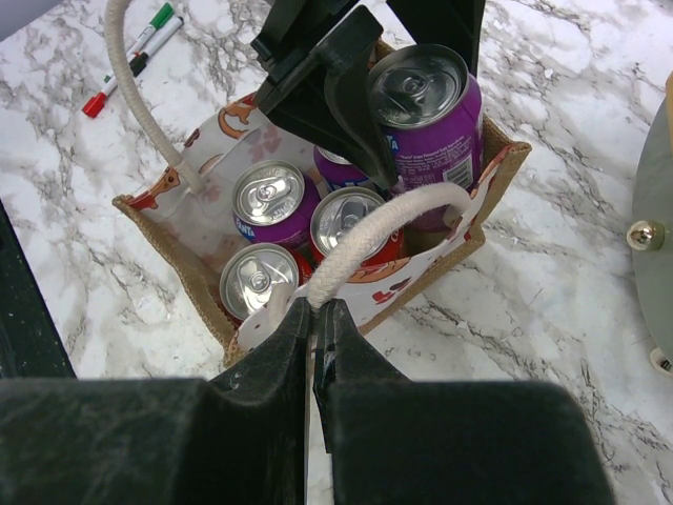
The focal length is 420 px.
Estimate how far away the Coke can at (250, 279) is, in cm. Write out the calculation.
Physical size ≈ 5.6 cm
Edge pixels: (221, 299), (294, 252)
Apparent size = √((294 − 221)² + (299 − 252)²) = 87 px
Depth = focal length × physical size ÷ apparent size = 420 × 5.6 ÷ 87 = 27.0 cm
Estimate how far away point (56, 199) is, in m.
0.477
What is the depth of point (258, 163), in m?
0.305
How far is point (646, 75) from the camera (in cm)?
40.4
